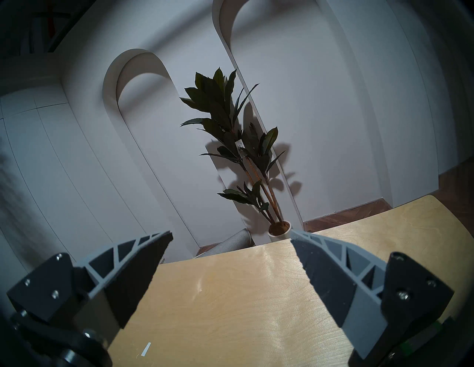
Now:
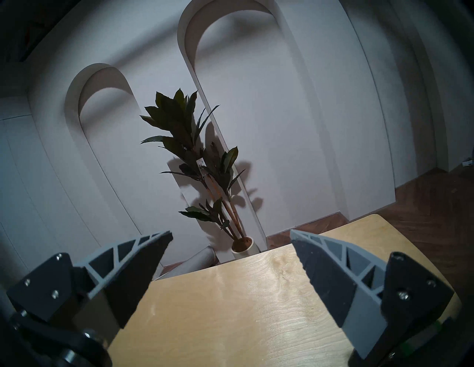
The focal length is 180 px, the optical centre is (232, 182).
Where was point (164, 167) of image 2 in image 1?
[203, 150]
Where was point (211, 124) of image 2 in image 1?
[249, 104]
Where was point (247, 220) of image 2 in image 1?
[285, 204]
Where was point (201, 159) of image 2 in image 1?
[240, 141]
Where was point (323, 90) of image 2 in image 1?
[367, 67]
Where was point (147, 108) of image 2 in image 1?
[186, 89]
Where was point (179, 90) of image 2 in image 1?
[219, 70]
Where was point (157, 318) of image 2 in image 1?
[204, 294]
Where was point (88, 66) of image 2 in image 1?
[123, 52]
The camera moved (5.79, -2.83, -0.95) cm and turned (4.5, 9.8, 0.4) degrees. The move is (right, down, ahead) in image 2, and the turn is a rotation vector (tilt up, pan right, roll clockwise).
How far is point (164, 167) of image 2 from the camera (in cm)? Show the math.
Match in image 1: (203, 150)
Lens distortion: small
Corrected for the turn = (203, 150) rotated by (-4.5, -9.8, -0.4) degrees = (171, 164)
Shift in x = 171 - 164 = 7 px, too small to triangulate
Depth by eye ≈ 168.7 cm
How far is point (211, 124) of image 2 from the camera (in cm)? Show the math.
Match in image 1: (249, 104)
Lens distortion: small
Corrected for the turn = (249, 104) rotated by (-4.5, -9.8, -0.4) degrees = (218, 120)
Shift in x = 218 - 211 = 7 px, too small to triangulate
Depth by eye ≈ 136.5 cm
